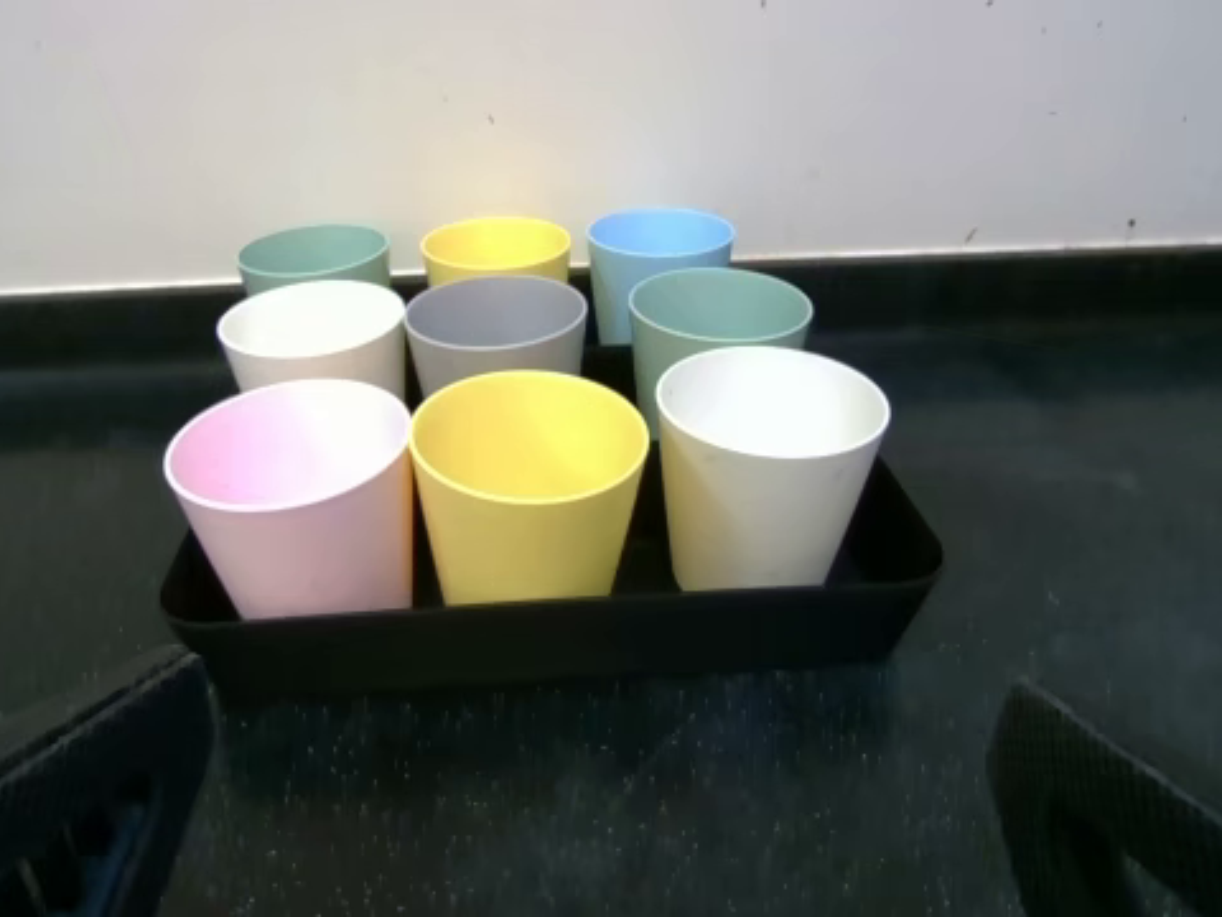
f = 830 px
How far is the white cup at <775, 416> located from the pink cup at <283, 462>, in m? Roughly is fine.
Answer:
The white cup at <775, 416> and the pink cup at <283, 462> are 0.19 m apart.
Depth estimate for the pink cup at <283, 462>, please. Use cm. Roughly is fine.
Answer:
The pink cup at <283, 462> sits 30 cm from the camera.
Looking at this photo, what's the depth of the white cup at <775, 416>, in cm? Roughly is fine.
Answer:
The white cup at <775, 416> lies at roughly 33 cm from the camera.
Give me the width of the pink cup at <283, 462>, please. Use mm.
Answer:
The pink cup at <283, 462> measures 68 mm across.
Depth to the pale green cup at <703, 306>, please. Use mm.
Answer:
The pale green cup at <703, 306> has a depth from the camera of 401 mm.
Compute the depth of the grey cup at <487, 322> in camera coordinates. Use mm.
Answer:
The grey cup at <487, 322> appears at a camera distance of 391 mm.
